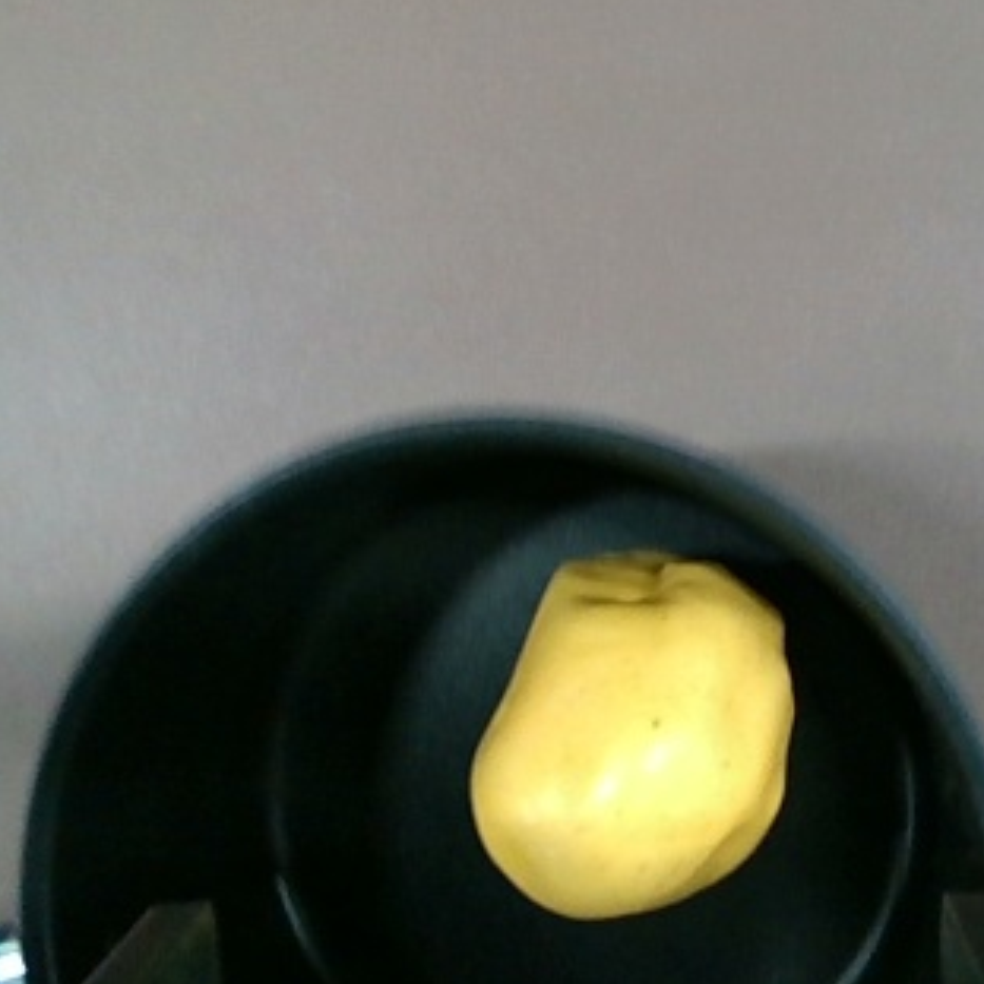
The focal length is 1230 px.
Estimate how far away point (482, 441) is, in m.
0.241
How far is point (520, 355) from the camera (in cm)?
28.8
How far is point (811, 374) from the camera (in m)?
0.280
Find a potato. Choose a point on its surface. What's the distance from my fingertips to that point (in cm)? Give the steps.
Where the fingertips would meet: at (581, 919), depth ≈ 16.4 cm
Potato: at (631, 738), depth ≈ 21.0 cm
Ahead = object depth − fingertip depth = 21.0 − 16.4 = 4.6 cm
Right of the fingertips ≈ 0.5 cm
Down from the fingertips ≈ -1.4 cm
Total distance = √(ahead² + right² + down²) = √(4.6² + 0.5² + (-1.4)²) = 4.8 cm
